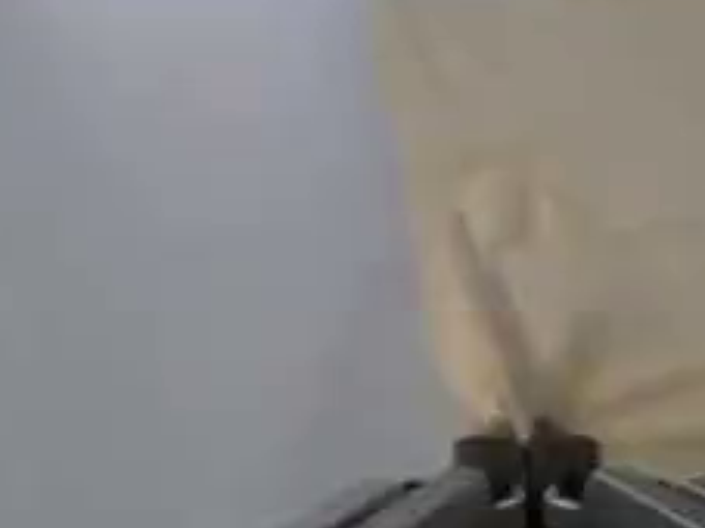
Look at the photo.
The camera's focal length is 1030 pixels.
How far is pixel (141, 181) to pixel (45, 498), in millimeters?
146 millimeters.
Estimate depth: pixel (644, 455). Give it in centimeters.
22.1 centimeters.
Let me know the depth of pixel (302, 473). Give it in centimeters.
25.1 centimeters.
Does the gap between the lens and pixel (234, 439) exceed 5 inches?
Yes.
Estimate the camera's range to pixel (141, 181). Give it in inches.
14.7 inches.
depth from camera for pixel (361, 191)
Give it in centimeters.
35.2 centimeters.
